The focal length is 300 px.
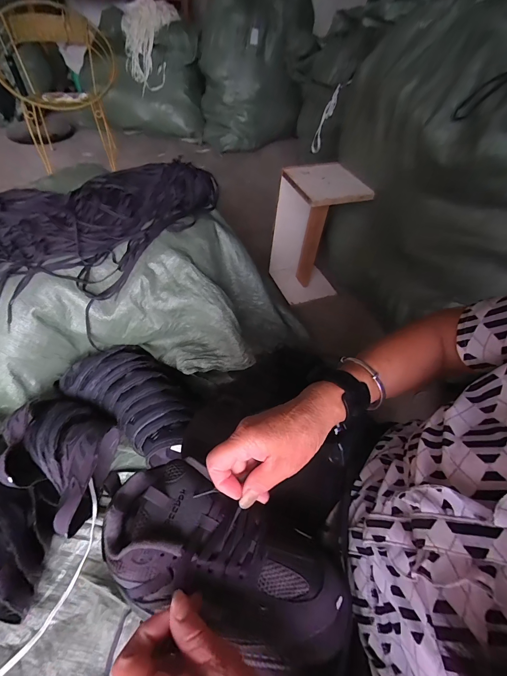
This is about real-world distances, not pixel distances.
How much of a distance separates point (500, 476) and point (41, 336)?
2.695 feet

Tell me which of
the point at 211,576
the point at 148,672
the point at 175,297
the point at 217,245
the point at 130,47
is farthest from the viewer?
the point at 130,47

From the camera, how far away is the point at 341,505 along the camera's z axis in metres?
0.359

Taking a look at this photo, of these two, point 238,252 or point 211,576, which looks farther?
point 238,252

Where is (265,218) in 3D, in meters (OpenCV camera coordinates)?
(0.057, -0.591, 1.464)

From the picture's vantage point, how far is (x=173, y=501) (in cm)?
29.0

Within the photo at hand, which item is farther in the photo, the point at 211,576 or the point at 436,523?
the point at 211,576

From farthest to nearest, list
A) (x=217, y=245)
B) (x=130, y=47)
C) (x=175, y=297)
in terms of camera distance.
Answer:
1. (x=130, y=47)
2. (x=217, y=245)
3. (x=175, y=297)

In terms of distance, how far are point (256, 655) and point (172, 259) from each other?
26.99 inches

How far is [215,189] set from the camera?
893 mm

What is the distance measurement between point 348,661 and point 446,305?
32.88 inches

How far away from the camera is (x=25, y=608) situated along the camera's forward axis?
518 millimetres

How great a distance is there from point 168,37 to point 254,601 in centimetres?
277.3

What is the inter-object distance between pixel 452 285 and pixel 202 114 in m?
2.292

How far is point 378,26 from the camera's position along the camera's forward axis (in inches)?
38.38

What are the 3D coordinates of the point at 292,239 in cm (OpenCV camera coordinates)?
(14.6, -36.7, 111.1)

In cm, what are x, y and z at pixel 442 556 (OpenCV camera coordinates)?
(12.8, 14.8, 20.1)

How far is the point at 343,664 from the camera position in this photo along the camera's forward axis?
10.66 inches

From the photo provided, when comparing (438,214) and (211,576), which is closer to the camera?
(211,576)

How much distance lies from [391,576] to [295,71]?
2547 millimetres

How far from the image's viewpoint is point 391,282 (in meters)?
0.930

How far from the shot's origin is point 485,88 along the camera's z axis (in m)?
0.603

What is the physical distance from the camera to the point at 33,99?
5.070 feet
